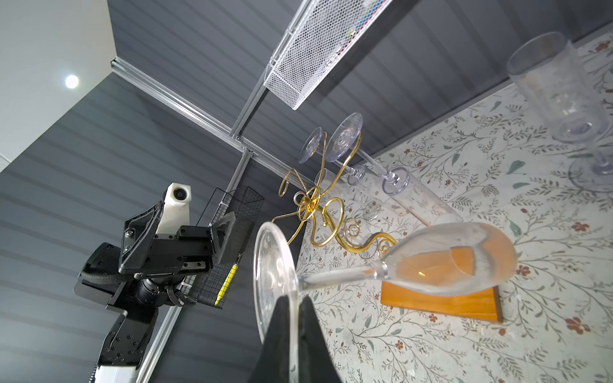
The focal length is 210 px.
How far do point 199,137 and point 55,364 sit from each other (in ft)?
2.43

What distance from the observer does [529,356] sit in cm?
29.4

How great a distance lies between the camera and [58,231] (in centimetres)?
60.4

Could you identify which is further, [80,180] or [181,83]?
[181,83]

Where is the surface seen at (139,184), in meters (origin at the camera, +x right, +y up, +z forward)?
(-0.536, 0.007, 0.740)

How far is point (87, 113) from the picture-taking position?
722 mm

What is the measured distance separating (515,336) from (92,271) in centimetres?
61.3

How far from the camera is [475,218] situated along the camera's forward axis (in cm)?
42.4

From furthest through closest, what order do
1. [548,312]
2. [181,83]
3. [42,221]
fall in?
[181,83] > [42,221] > [548,312]

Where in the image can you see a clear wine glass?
[448,262]

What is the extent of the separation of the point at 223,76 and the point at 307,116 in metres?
0.32

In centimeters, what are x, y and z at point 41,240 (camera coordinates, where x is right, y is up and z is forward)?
(-68.9, -13.7, 58.2)

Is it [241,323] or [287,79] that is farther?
[241,323]

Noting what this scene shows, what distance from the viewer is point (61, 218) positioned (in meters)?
0.61

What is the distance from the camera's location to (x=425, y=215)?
0.34 meters

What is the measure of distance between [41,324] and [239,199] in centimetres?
60.8

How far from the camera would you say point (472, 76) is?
532 mm

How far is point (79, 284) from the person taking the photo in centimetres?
30.9
